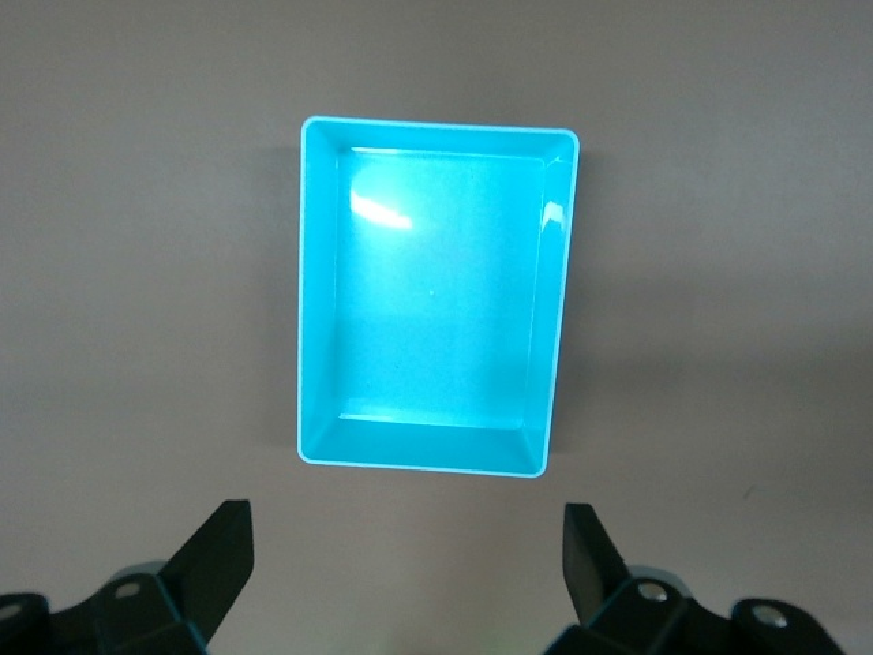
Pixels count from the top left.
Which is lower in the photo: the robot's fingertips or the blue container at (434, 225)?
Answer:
In the photo, the robot's fingertips appear lower than the blue container at (434, 225).
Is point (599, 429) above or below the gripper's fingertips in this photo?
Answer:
In the photo, point (599, 429) is above the gripper's fingertips.
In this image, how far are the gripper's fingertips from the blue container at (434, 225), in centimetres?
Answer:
The Euclidean distance from the gripper fingertips to the blue container is 44.0 cm.
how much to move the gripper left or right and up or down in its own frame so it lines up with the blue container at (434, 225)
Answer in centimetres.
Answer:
To line the gripper up with the blue container at (434, 225) in its own frame, it should move 0.3 cm right and 14.1 cm up.
